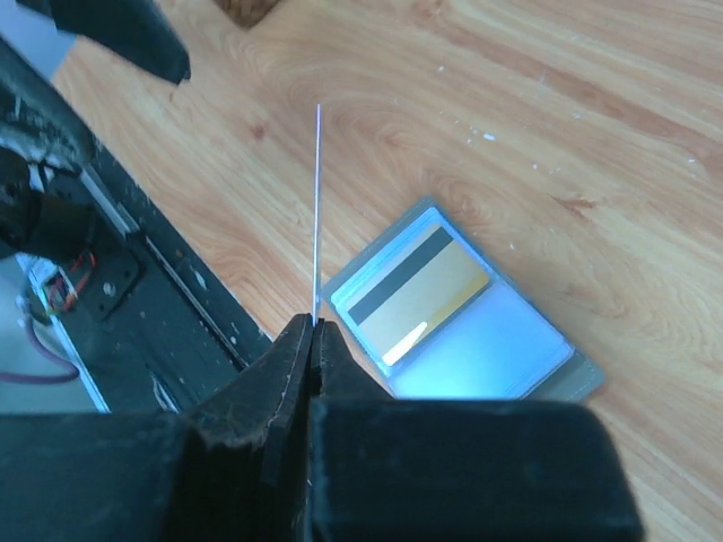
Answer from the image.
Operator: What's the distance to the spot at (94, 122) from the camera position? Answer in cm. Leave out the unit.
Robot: 52.5
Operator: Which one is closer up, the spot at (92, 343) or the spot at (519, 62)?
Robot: spot at (519, 62)
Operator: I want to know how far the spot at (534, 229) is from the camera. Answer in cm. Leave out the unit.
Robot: 30.7
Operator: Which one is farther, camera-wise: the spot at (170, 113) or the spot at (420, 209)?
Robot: spot at (170, 113)
